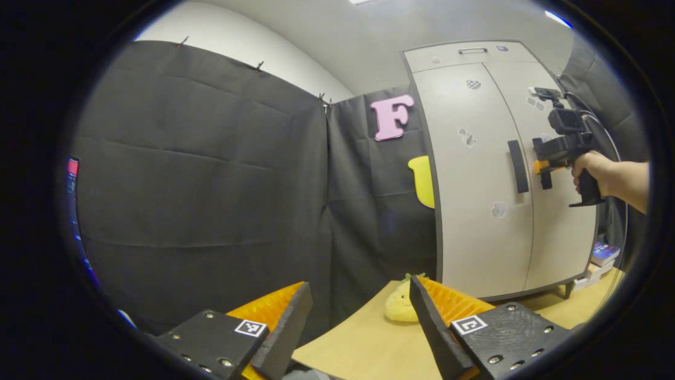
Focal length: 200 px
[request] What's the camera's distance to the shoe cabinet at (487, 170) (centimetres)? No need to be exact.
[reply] 41 centimeters
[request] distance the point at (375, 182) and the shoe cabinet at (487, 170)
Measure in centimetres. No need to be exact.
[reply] 82 centimeters
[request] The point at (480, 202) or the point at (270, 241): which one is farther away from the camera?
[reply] the point at (270, 241)
